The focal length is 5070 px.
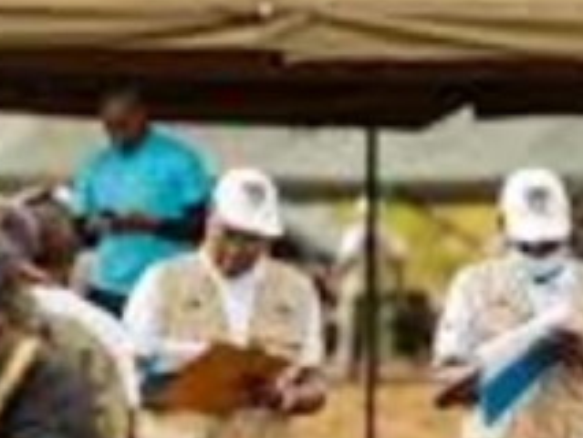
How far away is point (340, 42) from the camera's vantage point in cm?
1493

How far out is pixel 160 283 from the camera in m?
15.0

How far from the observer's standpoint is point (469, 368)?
15173 millimetres

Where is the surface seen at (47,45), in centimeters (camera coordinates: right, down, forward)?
(-73, -52, 1513)

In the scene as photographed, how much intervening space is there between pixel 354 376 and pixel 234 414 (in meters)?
31.8

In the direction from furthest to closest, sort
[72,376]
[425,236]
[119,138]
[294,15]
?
[425,236], [119,138], [294,15], [72,376]

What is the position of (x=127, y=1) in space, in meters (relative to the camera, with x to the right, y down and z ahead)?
(-0.48, -0.64, 14.97)

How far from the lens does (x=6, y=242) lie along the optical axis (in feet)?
35.1

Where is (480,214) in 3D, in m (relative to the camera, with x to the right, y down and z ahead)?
(2.75, -0.06, 73.83)

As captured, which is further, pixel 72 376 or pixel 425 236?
pixel 425 236

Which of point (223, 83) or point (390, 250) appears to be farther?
point (390, 250)

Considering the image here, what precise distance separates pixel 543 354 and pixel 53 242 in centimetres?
314

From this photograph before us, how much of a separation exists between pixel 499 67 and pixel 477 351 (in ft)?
3.49

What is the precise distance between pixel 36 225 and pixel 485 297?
3.57 metres

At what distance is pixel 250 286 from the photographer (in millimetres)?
15085

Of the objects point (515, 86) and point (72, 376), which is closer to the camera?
point (72, 376)

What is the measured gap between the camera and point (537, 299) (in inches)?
596

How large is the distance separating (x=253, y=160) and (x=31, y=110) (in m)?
22.7

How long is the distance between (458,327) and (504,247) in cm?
48

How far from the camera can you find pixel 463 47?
49.1ft

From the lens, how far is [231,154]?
41054 mm

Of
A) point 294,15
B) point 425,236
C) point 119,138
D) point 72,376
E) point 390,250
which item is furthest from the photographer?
point 425,236

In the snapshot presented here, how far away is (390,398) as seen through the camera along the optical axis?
43.1m
